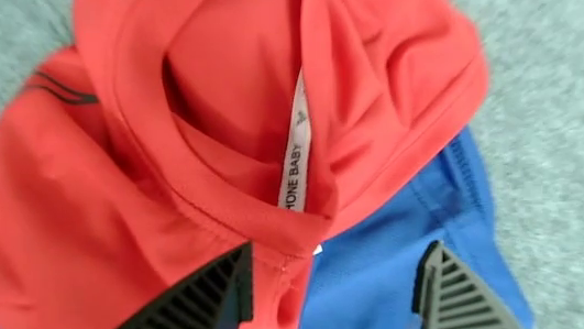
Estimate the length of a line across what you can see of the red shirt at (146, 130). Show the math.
True span ≈ 13.1 cm
Opposite edges: (31, 76), (349, 226)
Span in pixels = √((349 - 31)² + (226 - 76)²) = 352 px
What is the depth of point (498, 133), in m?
0.23
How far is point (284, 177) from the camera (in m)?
0.17
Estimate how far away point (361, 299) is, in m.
0.20
